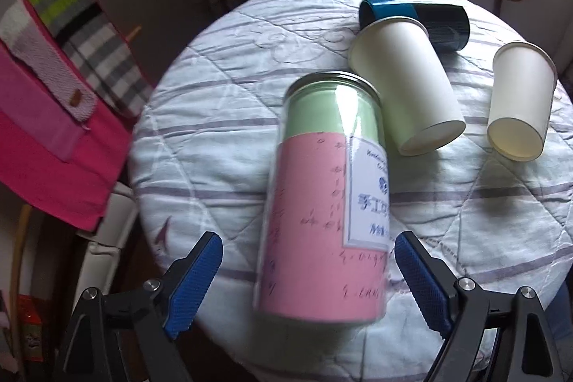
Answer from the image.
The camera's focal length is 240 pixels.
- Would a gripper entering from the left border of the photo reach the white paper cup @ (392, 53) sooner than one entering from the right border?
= no
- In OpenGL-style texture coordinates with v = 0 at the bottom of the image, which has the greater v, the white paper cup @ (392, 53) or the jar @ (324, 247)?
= the white paper cup
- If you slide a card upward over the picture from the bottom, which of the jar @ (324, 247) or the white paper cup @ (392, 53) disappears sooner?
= the jar
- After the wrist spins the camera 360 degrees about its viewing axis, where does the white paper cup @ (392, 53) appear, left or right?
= right
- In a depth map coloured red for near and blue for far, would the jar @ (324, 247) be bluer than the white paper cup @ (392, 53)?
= no
